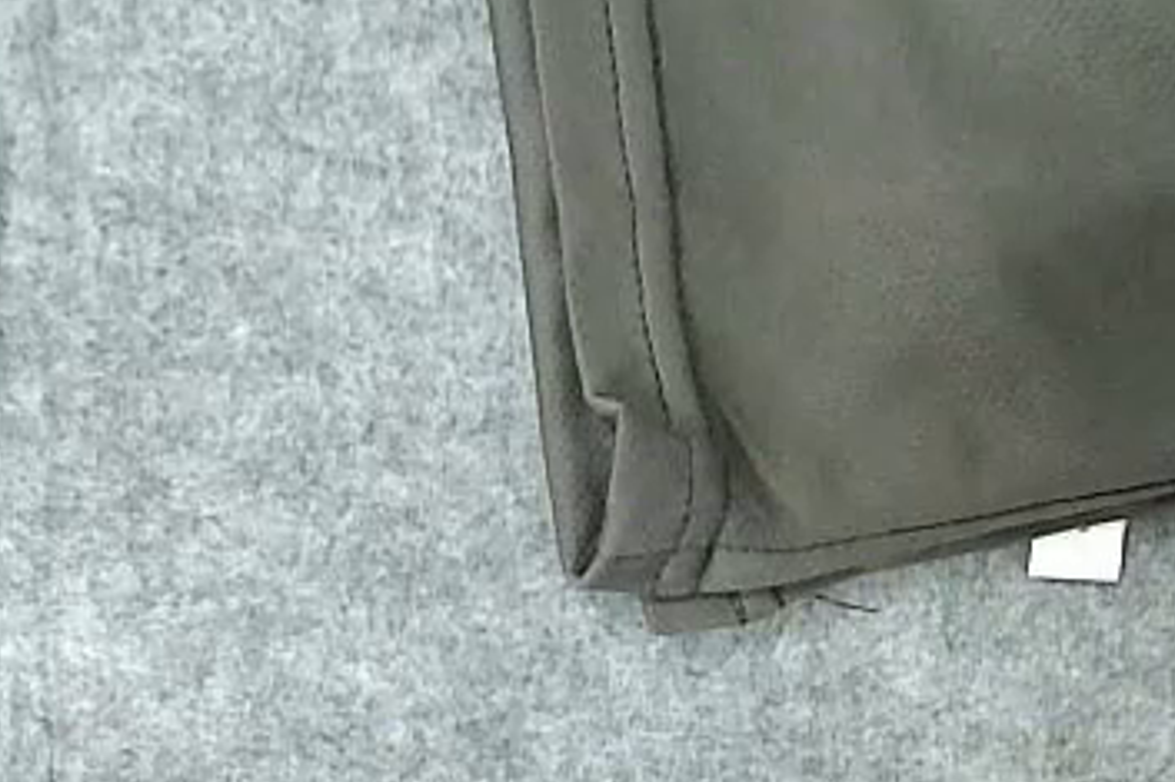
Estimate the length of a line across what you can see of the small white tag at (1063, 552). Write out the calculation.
Actual size: about 1.4 cm
Edges: (1030, 552), (1123, 552)
Size in pixels = 1123 - 1030 = 93 px
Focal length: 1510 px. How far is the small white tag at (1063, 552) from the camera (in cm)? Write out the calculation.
Distance from the camera = focal length * actual size / size in pixels = 1510 * 1.4 / 93 = 22.7 cm
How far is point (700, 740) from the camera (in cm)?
23.5
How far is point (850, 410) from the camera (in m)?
0.23
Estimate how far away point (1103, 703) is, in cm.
23.2
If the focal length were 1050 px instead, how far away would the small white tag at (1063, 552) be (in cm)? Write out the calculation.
Distance from the camera = focal length * actual size / size in pixels = 1050 * 1.4 / 93 = 15.8 cm
